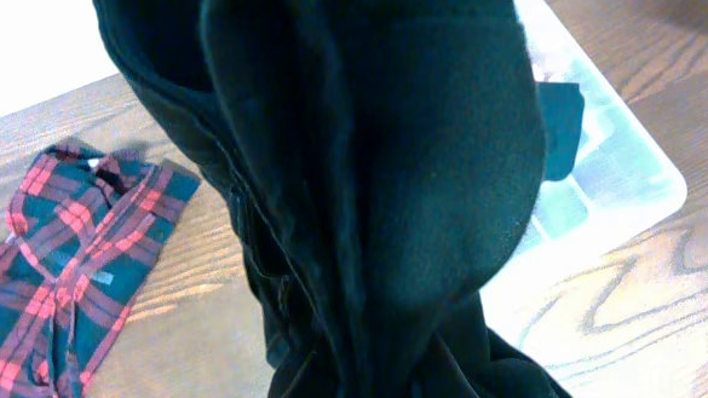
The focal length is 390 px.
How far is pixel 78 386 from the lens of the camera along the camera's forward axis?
457mm

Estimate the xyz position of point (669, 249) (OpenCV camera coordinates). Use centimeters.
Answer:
(39.4, 6.3, 47.1)

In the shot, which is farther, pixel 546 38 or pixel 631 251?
pixel 631 251

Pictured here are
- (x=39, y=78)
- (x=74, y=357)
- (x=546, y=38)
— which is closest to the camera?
(x=546, y=38)

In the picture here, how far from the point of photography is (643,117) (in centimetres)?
51.6

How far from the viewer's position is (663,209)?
35.9 cm

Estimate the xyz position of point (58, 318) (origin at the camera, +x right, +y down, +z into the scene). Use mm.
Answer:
(-332, 135, 452)

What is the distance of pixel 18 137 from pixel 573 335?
2.521 ft

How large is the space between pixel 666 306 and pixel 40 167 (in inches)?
30.11

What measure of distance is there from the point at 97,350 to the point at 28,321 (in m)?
0.079

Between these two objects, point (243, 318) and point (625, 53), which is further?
point (625, 53)

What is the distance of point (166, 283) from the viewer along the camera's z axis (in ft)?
1.625

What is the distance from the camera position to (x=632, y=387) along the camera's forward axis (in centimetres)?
43.6

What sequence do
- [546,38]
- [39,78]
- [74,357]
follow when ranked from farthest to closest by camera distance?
[39,78]
[74,357]
[546,38]

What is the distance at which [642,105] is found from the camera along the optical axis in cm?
52.1

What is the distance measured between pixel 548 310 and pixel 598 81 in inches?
10.44

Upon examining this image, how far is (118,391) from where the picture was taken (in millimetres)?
467

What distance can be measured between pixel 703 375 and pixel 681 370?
0.078ft

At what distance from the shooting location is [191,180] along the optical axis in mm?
504

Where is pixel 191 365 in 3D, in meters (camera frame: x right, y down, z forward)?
(-0.191, 0.197, 0.470)

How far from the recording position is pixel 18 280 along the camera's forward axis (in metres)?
0.464

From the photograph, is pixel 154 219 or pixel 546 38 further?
pixel 154 219
